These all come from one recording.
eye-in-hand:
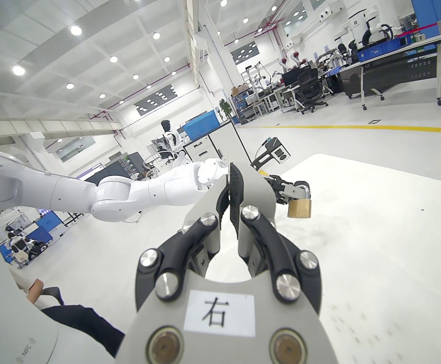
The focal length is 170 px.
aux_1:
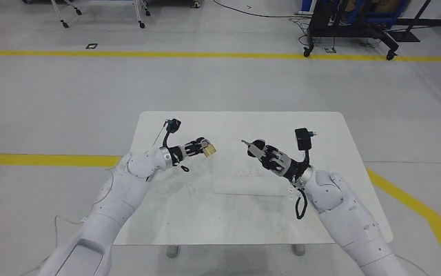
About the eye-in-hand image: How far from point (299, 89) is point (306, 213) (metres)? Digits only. 5.16
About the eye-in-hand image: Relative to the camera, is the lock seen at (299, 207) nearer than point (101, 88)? Yes.
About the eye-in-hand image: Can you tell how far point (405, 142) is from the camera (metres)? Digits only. 1.52
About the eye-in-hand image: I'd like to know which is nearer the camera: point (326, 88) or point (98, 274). point (98, 274)
